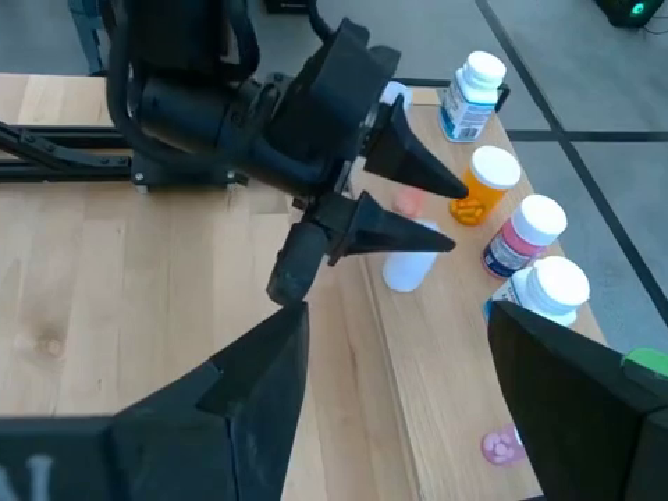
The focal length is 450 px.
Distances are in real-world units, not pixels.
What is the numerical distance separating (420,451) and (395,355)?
0.228 feet

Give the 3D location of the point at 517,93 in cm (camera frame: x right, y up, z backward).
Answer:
(88.2, 75.4, -209.8)

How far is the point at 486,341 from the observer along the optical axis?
358mm

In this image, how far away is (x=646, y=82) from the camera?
7.732 feet

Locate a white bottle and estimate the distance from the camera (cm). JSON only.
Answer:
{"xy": [473, 95], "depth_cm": 42.8}

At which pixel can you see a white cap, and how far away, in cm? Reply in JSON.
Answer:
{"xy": [525, 237], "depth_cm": 34.3}

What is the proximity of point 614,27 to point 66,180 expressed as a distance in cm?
322.8

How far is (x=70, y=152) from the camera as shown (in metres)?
0.535

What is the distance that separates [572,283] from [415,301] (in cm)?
12.2

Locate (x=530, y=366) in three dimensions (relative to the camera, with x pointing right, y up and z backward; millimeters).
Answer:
(37, -22, -82)

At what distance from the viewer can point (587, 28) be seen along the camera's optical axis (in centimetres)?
258.0

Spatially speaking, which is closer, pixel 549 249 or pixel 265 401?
pixel 265 401

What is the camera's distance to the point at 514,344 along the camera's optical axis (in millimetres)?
89

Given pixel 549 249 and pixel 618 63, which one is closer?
pixel 549 249

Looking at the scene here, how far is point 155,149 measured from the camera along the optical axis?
0.908 feet

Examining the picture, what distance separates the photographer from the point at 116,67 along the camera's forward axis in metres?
0.229

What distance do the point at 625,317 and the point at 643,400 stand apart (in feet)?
5.680

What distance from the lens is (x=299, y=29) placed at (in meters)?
2.106

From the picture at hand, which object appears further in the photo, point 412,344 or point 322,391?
point 322,391
